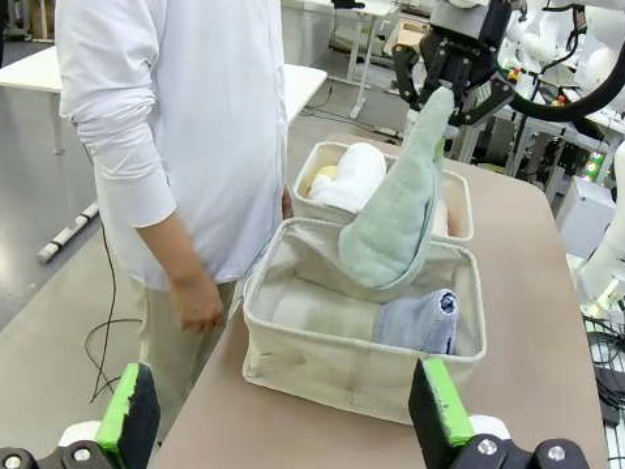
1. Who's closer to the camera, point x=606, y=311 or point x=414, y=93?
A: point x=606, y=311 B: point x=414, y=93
B
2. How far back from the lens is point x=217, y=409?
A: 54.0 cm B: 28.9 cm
A
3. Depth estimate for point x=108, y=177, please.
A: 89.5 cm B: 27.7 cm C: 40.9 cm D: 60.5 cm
D
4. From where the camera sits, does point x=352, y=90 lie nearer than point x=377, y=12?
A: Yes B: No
B
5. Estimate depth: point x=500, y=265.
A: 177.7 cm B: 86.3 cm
B
